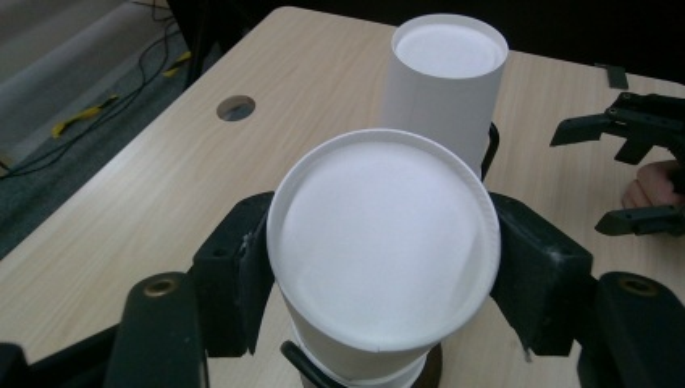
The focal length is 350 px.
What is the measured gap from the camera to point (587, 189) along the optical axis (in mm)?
350

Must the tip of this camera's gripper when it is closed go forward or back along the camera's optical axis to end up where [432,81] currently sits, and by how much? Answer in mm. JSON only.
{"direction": "forward", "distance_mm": 38}

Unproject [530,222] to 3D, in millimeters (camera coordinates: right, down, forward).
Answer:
(44, 6, 81)

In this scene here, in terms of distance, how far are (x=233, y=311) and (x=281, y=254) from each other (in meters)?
0.016

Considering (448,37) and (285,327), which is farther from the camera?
(285,327)

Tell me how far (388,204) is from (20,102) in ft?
6.651

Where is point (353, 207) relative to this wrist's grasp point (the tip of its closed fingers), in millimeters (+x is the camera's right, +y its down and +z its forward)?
(-7, -4, -29)

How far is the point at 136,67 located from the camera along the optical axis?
165.1 centimetres

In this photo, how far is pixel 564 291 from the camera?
0.225 feet

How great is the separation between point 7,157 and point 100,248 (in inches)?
56.99

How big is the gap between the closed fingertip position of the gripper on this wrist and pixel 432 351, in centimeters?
19.0

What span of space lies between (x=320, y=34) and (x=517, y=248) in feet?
1.738

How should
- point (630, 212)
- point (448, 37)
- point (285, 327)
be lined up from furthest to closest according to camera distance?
point (285, 327)
point (630, 212)
point (448, 37)

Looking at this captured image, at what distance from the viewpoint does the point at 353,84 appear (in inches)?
18.22

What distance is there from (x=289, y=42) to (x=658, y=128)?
0.449 metres

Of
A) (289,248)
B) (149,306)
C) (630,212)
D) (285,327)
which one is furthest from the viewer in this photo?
(285,327)

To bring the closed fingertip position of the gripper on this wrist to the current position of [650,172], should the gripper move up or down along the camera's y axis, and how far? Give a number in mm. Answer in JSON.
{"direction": "up", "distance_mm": 26}

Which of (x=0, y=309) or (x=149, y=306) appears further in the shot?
(x=0, y=309)

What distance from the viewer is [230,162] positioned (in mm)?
392

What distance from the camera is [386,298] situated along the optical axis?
3.01 inches

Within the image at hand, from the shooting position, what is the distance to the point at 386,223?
0.083m

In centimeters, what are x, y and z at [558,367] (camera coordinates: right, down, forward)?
(16.1, 12.9, 26.0)

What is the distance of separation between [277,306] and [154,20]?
2.108 metres

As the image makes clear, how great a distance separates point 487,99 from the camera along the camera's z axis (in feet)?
0.533

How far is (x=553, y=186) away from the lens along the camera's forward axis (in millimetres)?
355

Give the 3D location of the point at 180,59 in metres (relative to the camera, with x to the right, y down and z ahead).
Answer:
(-0.780, -0.648, 1.668)

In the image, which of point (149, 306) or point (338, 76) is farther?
point (338, 76)
